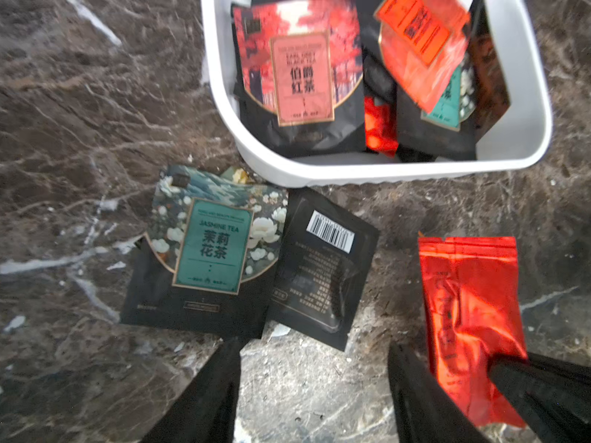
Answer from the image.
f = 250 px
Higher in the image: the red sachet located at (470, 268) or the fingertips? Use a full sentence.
In the image, the red sachet located at (470, 268) appears higher than the fingertips.
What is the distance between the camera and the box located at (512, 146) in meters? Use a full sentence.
The distance from the camera to the box located at (512, 146) comes out to 0.197m.
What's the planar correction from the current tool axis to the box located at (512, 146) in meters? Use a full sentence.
The end effector points straight at the box located at (512, 146) after shifting 0.152m to the right and 0.044m up.
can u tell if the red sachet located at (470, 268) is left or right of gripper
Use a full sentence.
Compared with the jaws, the red sachet located at (470, 268) is off to the right.
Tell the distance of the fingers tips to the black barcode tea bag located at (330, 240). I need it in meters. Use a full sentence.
The black barcode tea bag located at (330, 240) lies roughly 0.094m from the fingertips.
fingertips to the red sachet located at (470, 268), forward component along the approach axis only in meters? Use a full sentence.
The forward distance from the fingertips along the tool axis to the red sachet located at (470, 268) is 0.038m.
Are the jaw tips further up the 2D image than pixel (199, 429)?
Yes.
